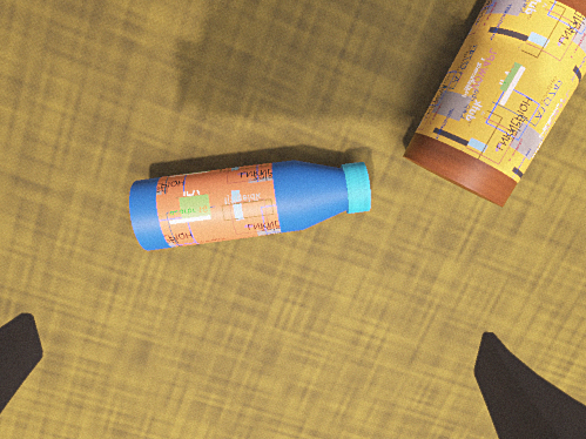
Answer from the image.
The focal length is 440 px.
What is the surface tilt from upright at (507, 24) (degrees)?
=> 41°
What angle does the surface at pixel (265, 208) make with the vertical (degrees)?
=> 87°
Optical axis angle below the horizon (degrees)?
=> 76°
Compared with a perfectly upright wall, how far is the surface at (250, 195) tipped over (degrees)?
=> 70°
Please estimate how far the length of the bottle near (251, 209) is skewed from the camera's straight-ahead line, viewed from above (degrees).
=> 86°
